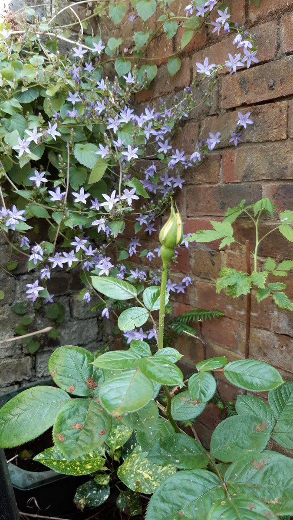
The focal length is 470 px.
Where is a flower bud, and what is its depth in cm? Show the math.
Position in the image: (172, 230)
Edges: (168, 247), (172, 203)
Apparent size = √((172 - 168)² + (247 - 203)²) = 44 px
Real size ≈ 4.5 cm
Depth = focal length × real size / apparent size = 470 × 4.5 / 44 = 48.1 cm
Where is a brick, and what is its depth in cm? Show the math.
Position in the image: (255, 132)
Edges: (201, 130), (287, 119)
Apparent size = √((287 - 201)² + (130 - 119)²) = 87 px
Real size ≈ 17.3 cm
Depth = focal length × real size / apparent size = 470 × 17.3 / 87 = 93.5 cm
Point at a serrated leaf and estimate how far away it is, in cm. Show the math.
Position in the image: (72, 466)
Edges: (34, 458), (103, 465)
Apparent size = √((103 - 34)² + (465 - 458)²) = 69 px
Real size ≈ 10.0 cm
Depth = focal length × real size / apparent size = 470 × 10.0 / 69 = 68.1 cm
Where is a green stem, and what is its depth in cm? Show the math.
Position in the image: (162, 304)
Edges: (159, 349), (165, 262)
Apparent size = √((165 - 159)² + (349 - 262)²) = 87 px
Real size ≈ 9.7 cm
Depth = focal length × real size / apparent size = 470 × 9.7 / 87 = 52.4 cm
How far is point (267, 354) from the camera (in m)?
0.990
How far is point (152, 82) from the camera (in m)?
1.227
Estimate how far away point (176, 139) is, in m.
1.179
